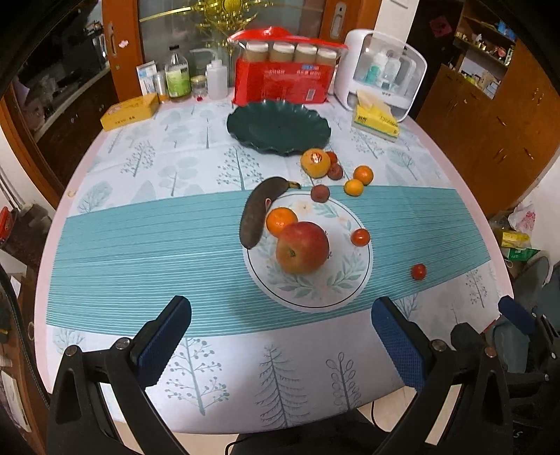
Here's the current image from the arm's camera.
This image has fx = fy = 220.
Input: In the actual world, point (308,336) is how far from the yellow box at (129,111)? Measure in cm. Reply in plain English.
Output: The straight-line distance between point (308,336) and the yellow box at (129,111) is 70.9 centimeters.
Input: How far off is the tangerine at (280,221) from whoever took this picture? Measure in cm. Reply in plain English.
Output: Measured from the camera, the tangerine at (280,221) is 29.8 centimeters away.
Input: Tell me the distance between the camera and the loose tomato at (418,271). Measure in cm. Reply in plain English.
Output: In camera coordinates, the loose tomato at (418,271) has a depth of 29.8 centimeters.
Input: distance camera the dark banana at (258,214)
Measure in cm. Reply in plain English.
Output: The distance between the lens and the dark banana at (258,214) is 30.7 centimeters.
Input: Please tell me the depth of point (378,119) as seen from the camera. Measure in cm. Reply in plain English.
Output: In this image, the depth of point (378,119) is roughly 48.0 centimeters.
